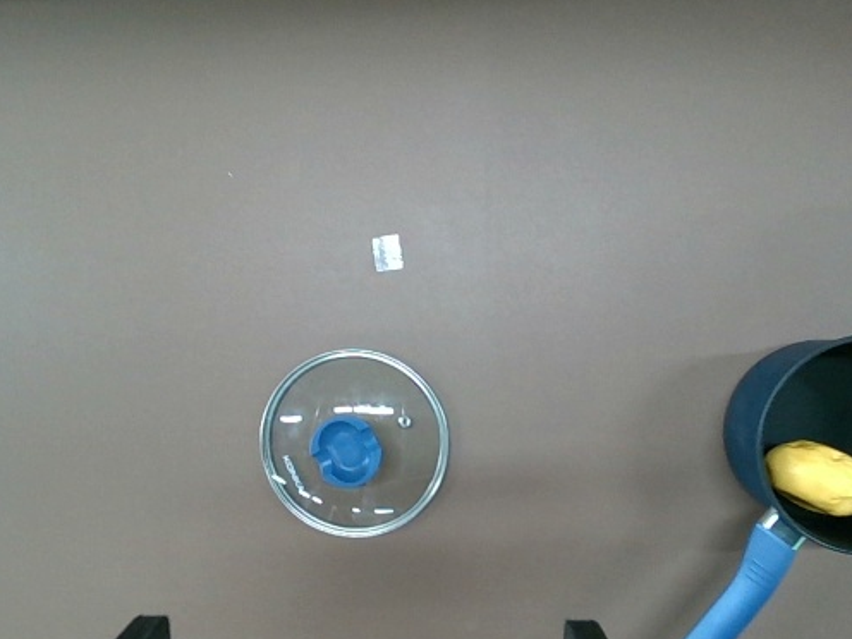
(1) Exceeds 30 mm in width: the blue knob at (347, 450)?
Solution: Yes
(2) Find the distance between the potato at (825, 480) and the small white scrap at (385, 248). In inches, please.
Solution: 16.3 in
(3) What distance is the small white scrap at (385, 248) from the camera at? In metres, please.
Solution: 0.595 m
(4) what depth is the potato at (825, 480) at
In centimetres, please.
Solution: 53.5 cm
